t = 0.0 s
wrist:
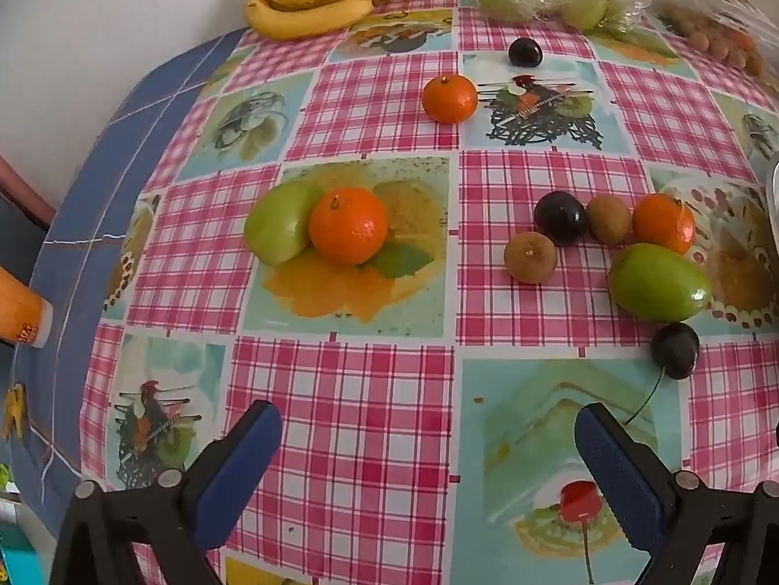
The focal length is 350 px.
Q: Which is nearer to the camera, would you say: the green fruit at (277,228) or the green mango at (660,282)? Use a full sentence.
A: From the camera's viewpoint, the closer of the green fruit at (277,228) and the green mango at (660,282) is the green mango.
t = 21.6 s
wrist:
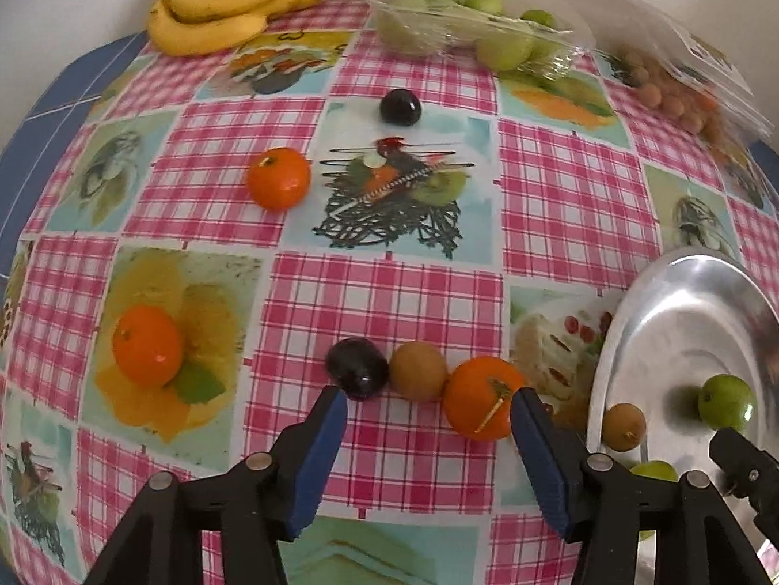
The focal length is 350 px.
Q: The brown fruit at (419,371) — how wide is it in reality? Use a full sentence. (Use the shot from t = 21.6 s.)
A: From the image, the width of the brown fruit at (419,371) is estimated at 2.5 centimetres.
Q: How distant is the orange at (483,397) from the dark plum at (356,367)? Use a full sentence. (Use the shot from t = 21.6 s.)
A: The real-world distance between the dark plum at (356,367) and the orange at (483,397) is approximately 5.3 centimetres.
